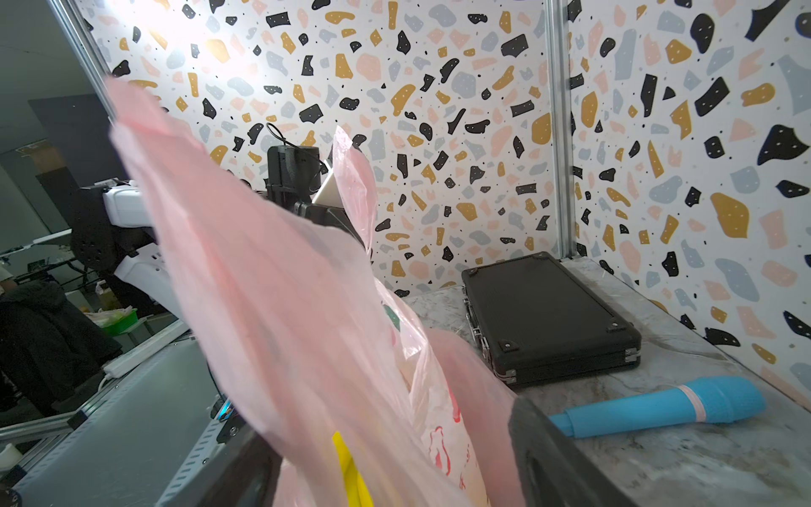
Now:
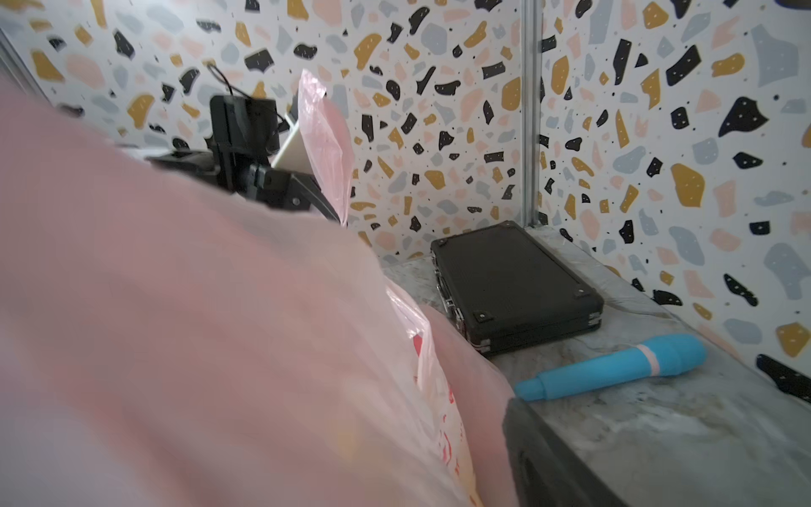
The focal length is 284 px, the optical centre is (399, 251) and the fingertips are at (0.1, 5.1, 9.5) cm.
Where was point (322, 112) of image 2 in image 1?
[350, 158]
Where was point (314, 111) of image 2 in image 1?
[344, 158]
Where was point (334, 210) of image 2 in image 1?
[361, 239]
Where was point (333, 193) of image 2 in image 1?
[360, 224]
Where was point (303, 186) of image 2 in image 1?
[336, 219]
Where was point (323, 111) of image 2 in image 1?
[351, 158]
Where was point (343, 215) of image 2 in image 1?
[368, 243]
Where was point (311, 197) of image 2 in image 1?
[342, 228]
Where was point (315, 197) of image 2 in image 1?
[345, 227]
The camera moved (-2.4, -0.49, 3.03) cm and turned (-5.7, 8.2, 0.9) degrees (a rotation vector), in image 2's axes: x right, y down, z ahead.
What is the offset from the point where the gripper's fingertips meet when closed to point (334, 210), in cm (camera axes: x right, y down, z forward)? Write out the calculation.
In image 1: (361, 239)
Lens distortion: small
With the camera's turn undone = (361, 239) rotated by (5.7, -8.2, -0.9) degrees = (318, 211)
Disparity in x = 318 − 334 = -16 px
Pixels from centre = 318 − 399 = -81 px
Depth = (focal length × move right − pixels from centre × move ahead) ÷ disparity = (284 × (-2.4) − (-81) × 3.03) ÷ (-16) = (-681.6 − (-245.43)) ÷ (-16) = -436.17 ÷ (-16) = 27.3 cm
Right of the camera ≈ -6.3 cm
Down from the camera ≈ -3.7 cm
Offset = (right, down, depth) − fingertips = (-6.3, -3.7, 27.3) − (0.1, 5.1, 9.5) = (-6.4, -8.8, 17.8) cm
Would closing now pinch that exact spot? no
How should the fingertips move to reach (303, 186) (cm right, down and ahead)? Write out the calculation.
In image 1: (336, 219)
Lens distortion: small, but non-square pixels can throw off triangulation
Depth by eye ≈ 29.5 cm
Right of the camera ≈ -9.9 cm
Down from the camera ≈ -6.3 cm
Offset = (right, down, depth) − fingertips = (-9.9, -6.3, 29.5) − (0.1, 5.1, 9.5) = (-10.0, -11.4, 20.0) cm
Would closing now pinch that exact spot? no
